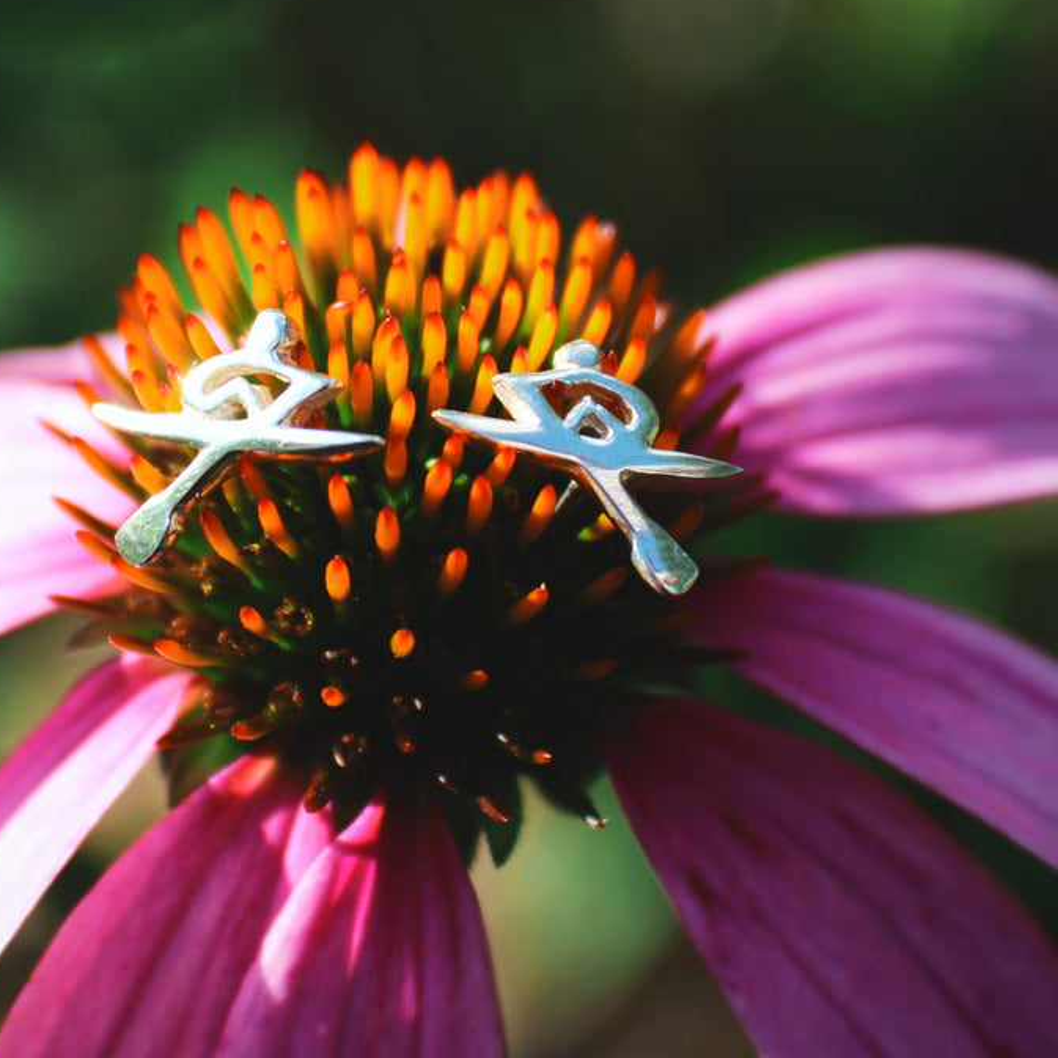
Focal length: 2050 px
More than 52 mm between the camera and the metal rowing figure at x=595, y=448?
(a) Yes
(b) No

a

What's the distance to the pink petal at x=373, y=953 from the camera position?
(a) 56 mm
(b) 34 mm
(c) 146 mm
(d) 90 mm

d

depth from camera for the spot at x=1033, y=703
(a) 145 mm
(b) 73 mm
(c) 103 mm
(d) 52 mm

c

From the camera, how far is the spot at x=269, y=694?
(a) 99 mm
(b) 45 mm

a

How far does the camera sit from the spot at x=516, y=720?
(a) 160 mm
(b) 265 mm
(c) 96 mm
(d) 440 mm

c

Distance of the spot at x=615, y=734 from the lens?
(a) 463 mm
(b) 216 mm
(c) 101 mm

c

